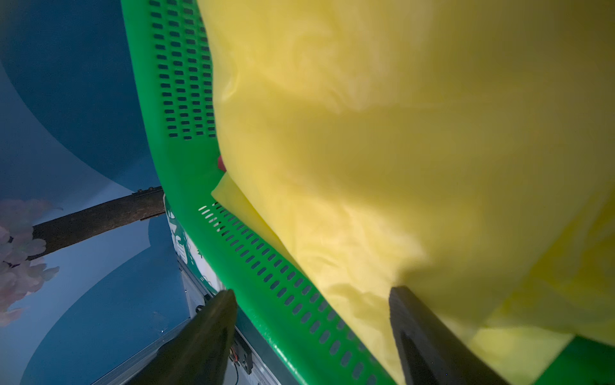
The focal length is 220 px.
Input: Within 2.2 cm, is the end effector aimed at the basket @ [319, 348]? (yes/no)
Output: No
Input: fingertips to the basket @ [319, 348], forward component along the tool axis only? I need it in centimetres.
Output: Looking down the gripper's axis, the fingertips are behind the basket @ [319, 348] by 0.6 cm.
